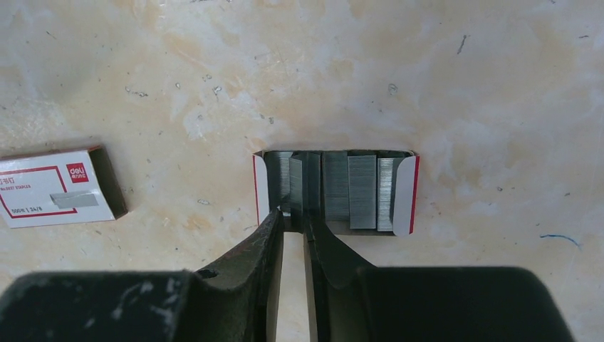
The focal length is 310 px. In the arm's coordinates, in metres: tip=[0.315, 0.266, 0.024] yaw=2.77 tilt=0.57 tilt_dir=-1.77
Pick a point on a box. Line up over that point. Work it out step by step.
Box: pixel (59, 188)
Where the gripper would land: (294, 215)
Gap right in the image: about -0.122 m
Gap up in the image: about 0.008 m
Image right, in the arm's axes = (cos(yaw), sin(yaw)) = (cos(2.77), sin(2.77)) = (-0.932, 0.363)
Image up, in the arm's axes = (-sin(yaw), cos(yaw)) = (-0.363, -0.932)
Move = gap right * image right + gap up * image up = -0.122 * (-0.932, 0.363) + 0.008 * (-0.363, -0.932) = (0.111, -0.052) m
New position = tip + move = (0.315, 0.266) + (0.111, -0.052) = (0.426, 0.214) m
Length of the move = sqrt(0.111^2 + (-0.052)^2) = 0.123 m
Lined up already (within 0.02 m)? 0.123 >= 0.02, so no
